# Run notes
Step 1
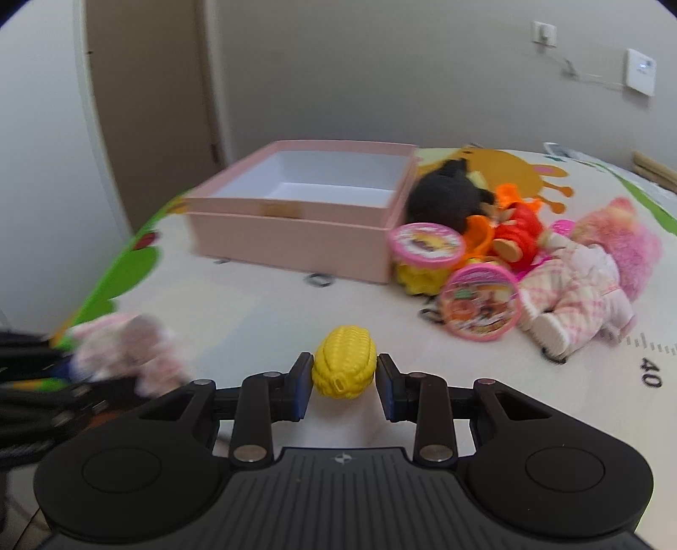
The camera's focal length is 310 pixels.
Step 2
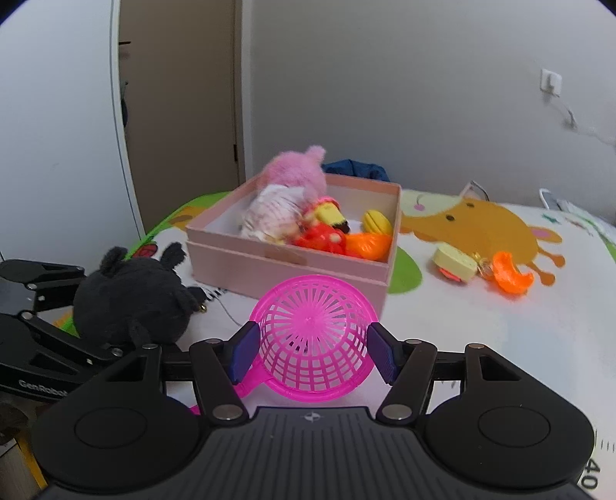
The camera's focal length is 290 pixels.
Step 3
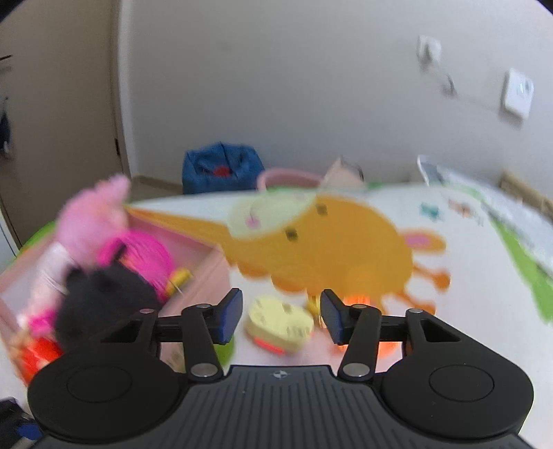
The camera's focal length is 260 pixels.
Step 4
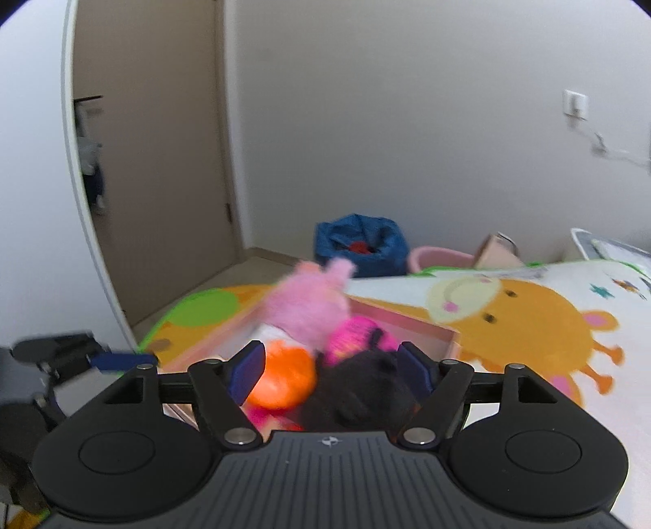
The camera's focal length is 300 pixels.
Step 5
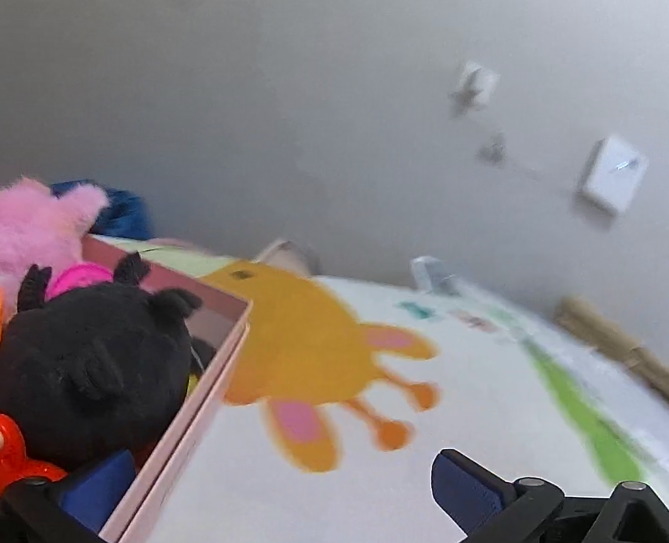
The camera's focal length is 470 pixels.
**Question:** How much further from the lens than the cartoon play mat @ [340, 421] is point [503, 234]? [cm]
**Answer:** About 78.2cm further away.

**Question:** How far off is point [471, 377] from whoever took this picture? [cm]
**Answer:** Estimated at 38.1cm.

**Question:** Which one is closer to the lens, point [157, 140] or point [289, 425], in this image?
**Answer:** Point [289, 425] is closer to the camera.

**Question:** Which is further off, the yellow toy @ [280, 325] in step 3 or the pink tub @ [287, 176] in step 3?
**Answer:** The pink tub is deeper.

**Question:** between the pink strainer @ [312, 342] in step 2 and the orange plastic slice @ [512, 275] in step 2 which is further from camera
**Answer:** The orange plastic slice is the farther one.

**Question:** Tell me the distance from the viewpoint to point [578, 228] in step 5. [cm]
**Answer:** Looks like 104.7cm.

